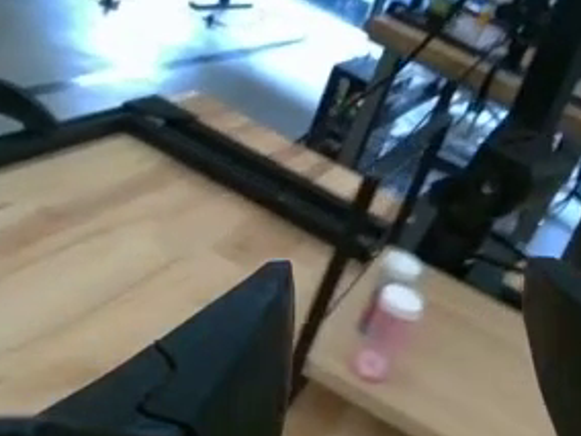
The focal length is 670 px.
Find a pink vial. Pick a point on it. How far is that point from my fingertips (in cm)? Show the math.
Where the fingertips would meet: pixel (410, 290), depth ~ 11.0 cm
Pink vial: pixel (397, 310), depth ~ 40.4 cm
Forward = object depth - fingertip depth = 40.4 - 11.0 = 29.4 cm
Right of the fingertips ~ 2.0 cm
Down from the fingertips ~ 6.3 cm
Straight-line distance = sqrt(forward**2 + right**2 + down**2) = sqrt(29.4**2 + 2.0**2 + 6.3**2) = 30.1 cm
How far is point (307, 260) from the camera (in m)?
0.616
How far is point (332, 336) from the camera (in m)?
0.451
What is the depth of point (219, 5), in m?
4.433
